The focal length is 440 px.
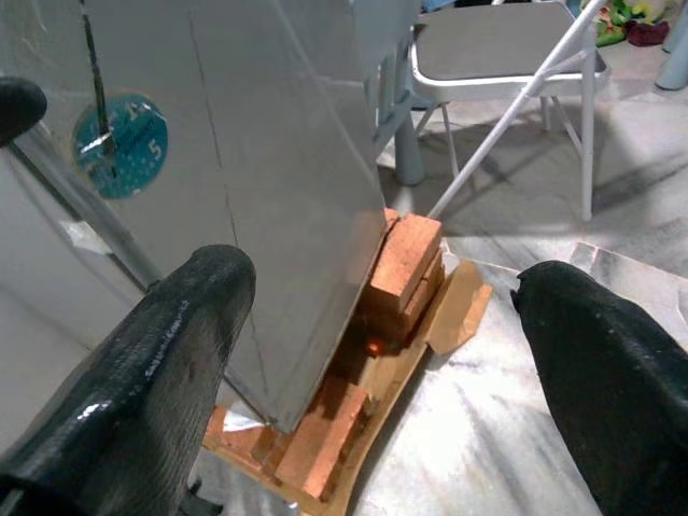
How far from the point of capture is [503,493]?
0.73 metres

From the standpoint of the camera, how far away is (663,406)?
0.06 metres

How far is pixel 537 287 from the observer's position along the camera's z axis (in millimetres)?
94

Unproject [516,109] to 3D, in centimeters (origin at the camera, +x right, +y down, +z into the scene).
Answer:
(32.8, -28.3, 81.9)

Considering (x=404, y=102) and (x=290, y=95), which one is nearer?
(x=290, y=95)

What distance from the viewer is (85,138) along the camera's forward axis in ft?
0.92

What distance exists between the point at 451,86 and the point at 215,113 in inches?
22.62

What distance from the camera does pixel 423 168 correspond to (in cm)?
116.4

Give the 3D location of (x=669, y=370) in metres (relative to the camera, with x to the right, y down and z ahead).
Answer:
(0.046, 0.016, 0.061)

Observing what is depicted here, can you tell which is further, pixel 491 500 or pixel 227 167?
pixel 491 500

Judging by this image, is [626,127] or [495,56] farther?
[626,127]

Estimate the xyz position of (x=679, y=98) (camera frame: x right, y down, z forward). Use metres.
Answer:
(0.948, -0.450, 1.213)

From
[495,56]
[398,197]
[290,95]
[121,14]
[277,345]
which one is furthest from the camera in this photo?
[398,197]

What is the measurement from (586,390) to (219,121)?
0.38 meters

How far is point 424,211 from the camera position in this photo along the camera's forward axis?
3.641 ft

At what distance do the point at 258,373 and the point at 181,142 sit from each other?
0.994 feet

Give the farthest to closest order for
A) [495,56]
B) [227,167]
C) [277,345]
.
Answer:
[495,56] → [277,345] → [227,167]

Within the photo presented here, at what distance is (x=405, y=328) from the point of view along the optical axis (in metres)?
0.86

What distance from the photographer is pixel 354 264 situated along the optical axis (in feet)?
2.45

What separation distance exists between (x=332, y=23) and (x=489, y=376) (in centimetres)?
67.5

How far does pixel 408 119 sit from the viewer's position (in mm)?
1044

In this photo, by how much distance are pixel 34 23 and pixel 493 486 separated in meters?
0.83
